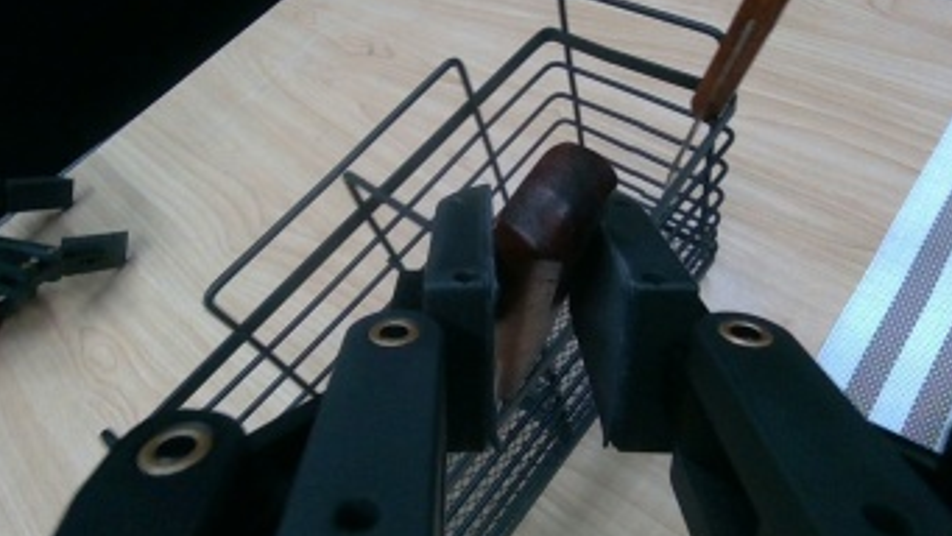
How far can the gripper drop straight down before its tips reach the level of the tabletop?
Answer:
The drop is 18.5 centimeters.
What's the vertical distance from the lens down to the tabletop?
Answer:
The camera is at 27.8 centimeters.
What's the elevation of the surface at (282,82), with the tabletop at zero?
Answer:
Its height is 0.0 centimeters.
